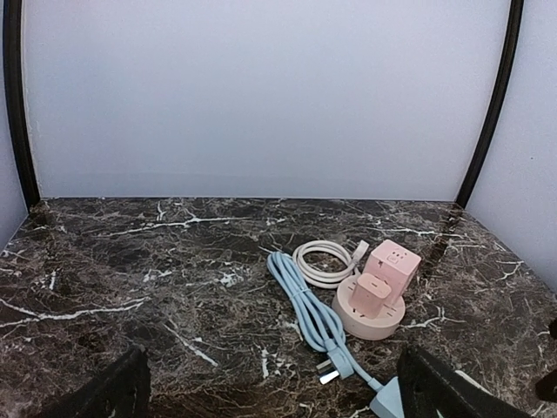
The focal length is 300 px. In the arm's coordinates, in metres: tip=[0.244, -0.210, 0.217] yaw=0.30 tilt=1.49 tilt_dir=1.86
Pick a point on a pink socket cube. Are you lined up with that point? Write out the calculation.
Pink socket cube: at (392, 263)
Going straight down, the gripper lands: below the picture
Offset right in the picture ≈ 0.166 m
Offset up in the picture ≈ 0.222 m
Picture right, in the arm's axes = (cos(yaw), sin(yaw)) = (cos(0.30), sin(0.30)) = (0.955, 0.296)
Picture up, in the arm's axes = (-sin(yaw), cos(yaw)) = (-0.296, 0.955)
Move = offset right × picture right + offset up × picture up = 0.166 × (0.955, 0.296) + 0.222 × (-0.296, 0.955) = (0.093, 0.261) m
New position = tip + move = (0.244, -0.210) + (0.093, 0.261) = (0.337, 0.051) m
Length of the move = √(0.093² + 0.261²) = 0.277 m
Lined up (within 0.02 m)? 0.277 ≥ 0.02, so no
